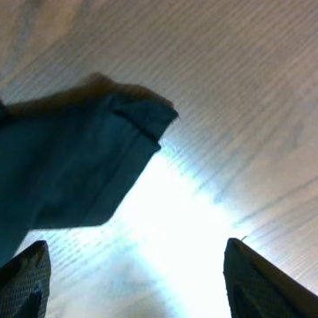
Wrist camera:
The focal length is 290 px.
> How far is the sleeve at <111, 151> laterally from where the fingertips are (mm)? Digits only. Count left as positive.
+17
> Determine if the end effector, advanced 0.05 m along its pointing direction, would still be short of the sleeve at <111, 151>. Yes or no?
yes
